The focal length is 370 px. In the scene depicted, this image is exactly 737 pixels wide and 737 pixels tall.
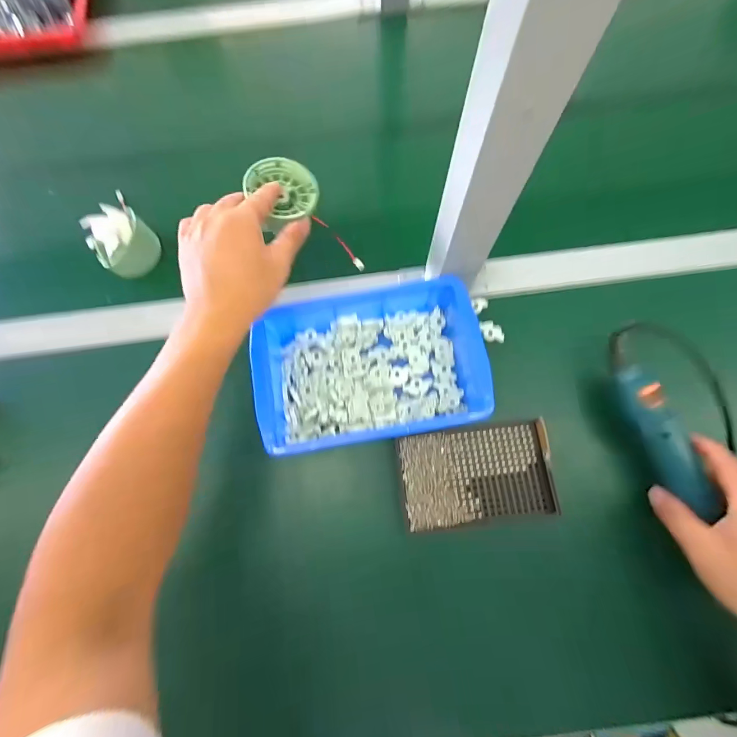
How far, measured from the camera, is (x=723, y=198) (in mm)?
678

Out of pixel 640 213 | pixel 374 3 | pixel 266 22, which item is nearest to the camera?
pixel 374 3

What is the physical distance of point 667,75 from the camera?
1303 millimetres

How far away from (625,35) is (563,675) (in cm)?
187.9

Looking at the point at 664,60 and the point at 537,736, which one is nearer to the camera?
the point at 537,736

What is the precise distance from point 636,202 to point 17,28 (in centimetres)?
113.4

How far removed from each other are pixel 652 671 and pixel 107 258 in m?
0.675

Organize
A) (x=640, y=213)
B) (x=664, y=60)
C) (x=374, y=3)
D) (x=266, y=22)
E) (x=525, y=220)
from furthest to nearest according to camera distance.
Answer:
(x=664, y=60)
(x=525, y=220)
(x=640, y=213)
(x=266, y=22)
(x=374, y=3)

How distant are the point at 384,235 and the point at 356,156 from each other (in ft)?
0.531

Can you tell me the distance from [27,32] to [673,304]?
115.9 centimetres

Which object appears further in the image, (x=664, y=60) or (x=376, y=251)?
(x=664, y=60)

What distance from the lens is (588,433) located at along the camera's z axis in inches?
15.42

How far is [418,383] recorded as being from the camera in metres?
0.375

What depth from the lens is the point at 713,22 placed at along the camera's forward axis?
1.131 metres

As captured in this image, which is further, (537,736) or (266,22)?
(266,22)

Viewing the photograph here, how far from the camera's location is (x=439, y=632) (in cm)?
42.0

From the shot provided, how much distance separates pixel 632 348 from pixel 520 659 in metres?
0.345

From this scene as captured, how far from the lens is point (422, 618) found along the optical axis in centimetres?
42.6

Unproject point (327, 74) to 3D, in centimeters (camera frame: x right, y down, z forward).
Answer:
(-7.5, -53.2, 66.7)

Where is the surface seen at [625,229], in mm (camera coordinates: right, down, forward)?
(609, -330, 874)

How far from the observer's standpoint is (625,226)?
874 millimetres

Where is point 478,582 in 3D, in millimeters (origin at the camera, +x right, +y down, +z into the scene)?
(128, 251, 432)

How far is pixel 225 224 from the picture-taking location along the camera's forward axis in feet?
0.879
